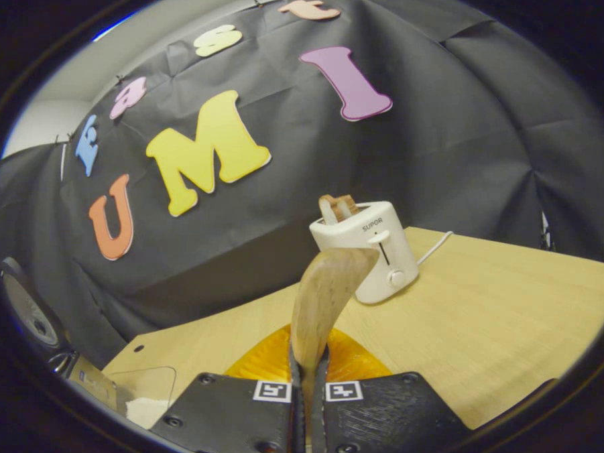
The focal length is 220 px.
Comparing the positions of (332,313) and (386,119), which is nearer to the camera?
(332,313)

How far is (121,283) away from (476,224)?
4.265ft

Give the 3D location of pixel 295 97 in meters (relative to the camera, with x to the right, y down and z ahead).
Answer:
(-0.019, -0.406, 0.514)

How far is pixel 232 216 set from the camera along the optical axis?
577 millimetres

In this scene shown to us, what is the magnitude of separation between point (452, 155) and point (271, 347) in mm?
672

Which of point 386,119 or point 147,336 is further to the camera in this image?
point 147,336

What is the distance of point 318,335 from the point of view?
8.7 centimetres

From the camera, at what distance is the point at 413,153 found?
52.1 centimetres

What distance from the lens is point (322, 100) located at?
1.663 feet

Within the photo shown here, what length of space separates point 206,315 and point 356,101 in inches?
34.17

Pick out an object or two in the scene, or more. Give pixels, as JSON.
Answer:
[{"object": "wooden table", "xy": [501, 326]}]

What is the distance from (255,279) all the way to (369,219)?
1.325 feet

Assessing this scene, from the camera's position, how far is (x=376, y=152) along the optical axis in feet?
1.748

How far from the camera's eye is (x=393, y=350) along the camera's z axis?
0.218 m

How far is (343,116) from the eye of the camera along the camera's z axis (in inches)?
20.13

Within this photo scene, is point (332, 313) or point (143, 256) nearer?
point (332, 313)

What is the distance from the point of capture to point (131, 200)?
60.4cm

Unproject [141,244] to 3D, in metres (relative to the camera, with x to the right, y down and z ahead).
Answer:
(-0.556, 0.055, 0.613)
